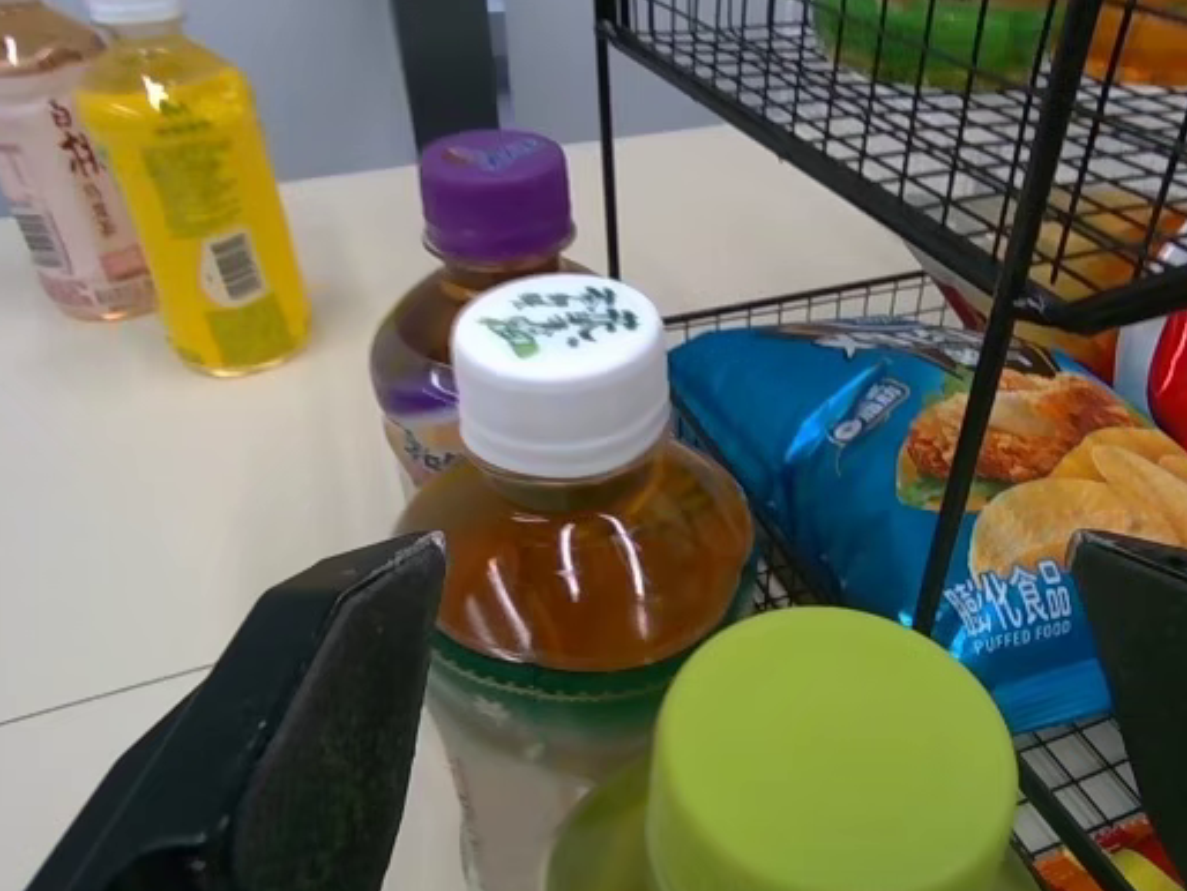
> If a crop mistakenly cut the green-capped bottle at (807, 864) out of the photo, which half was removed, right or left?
right
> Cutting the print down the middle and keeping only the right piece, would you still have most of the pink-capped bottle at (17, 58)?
no
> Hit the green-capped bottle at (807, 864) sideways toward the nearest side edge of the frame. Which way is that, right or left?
right
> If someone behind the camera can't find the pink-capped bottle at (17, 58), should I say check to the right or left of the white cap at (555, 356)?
left
